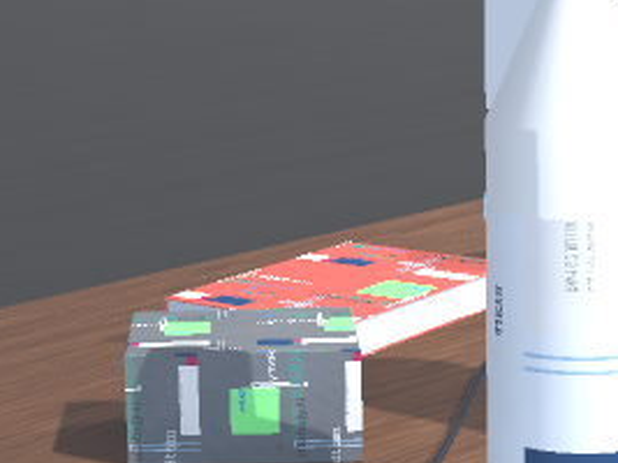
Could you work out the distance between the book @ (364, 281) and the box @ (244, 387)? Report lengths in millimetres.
~306 mm.

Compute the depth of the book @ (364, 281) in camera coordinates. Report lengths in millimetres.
~1282 mm.

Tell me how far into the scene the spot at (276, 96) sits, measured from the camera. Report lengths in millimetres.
~1590 mm.

